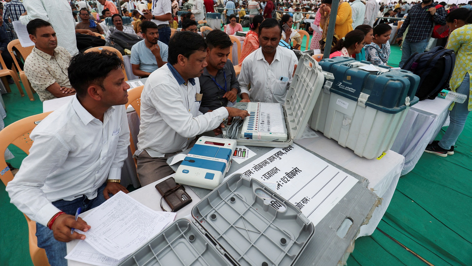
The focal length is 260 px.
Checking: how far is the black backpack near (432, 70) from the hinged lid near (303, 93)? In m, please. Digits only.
1.248
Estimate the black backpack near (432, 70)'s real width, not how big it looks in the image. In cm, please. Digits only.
34.0
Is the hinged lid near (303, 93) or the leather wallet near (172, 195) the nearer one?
leather wallet
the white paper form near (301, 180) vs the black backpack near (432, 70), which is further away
black backpack
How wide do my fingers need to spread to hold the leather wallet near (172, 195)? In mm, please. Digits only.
118
